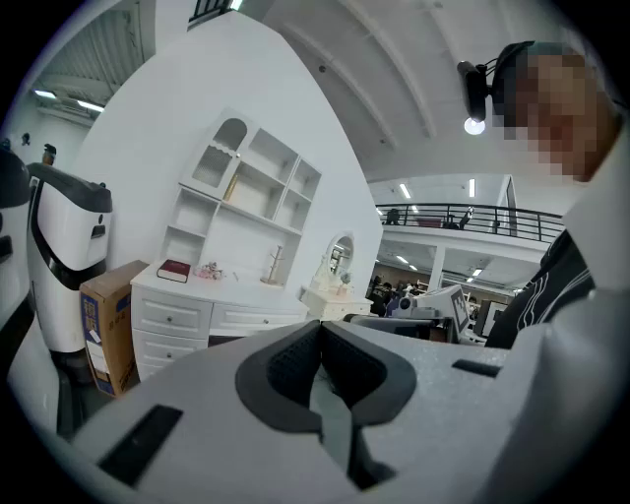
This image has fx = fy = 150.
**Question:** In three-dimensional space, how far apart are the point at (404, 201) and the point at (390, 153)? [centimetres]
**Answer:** The distance is about 182.9 centimetres.

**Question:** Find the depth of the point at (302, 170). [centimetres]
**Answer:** Somewhere near 135.4 centimetres.

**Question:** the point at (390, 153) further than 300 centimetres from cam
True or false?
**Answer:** True

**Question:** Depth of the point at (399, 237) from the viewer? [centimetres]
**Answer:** It's about 421.3 centimetres away.

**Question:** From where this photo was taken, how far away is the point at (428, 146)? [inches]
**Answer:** It's about 134.0 inches away.

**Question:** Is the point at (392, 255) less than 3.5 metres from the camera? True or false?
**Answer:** False

